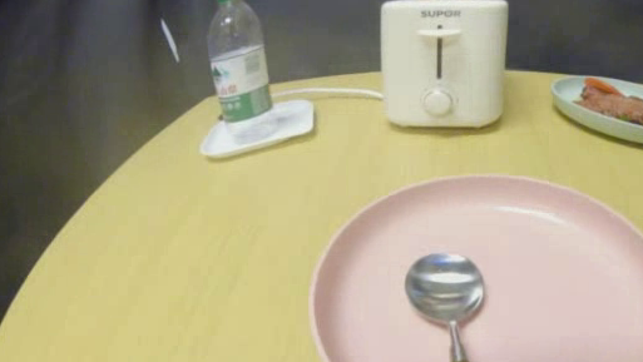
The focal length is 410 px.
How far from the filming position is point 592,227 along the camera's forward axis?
8.80 inches

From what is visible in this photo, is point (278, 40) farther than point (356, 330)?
Yes

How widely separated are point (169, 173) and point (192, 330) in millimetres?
291

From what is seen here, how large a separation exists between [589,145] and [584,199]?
177 millimetres

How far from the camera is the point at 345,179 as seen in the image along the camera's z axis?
1.217ft

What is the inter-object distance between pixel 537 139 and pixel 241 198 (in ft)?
0.982

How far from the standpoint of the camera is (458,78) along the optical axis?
15.06 inches

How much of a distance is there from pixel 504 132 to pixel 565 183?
12.1 cm

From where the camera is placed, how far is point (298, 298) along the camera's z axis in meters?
0.252

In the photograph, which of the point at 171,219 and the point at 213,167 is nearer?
the point at 171,219

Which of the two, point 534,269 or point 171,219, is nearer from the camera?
point 534,269

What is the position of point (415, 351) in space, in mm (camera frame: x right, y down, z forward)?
(44, 98, 186)

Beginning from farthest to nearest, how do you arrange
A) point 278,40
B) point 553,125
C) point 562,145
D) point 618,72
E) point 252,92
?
point 278,40 → point 618,72 → point 252,92 → point 553,125 → point 562,145

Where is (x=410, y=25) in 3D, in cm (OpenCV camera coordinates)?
(6.5, -17.6, 37.3)

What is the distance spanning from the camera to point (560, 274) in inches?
8.13

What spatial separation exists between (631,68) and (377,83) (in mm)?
491

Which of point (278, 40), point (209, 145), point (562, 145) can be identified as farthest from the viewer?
point (278, 40)

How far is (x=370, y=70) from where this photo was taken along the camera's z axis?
828 millimetres

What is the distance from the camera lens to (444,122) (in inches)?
16.13

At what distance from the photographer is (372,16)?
779mm

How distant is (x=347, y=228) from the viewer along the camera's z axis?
10.14 inches

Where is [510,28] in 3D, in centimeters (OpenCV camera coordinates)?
(31.1, -36.2, 69.7)

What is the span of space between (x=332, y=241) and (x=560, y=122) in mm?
343
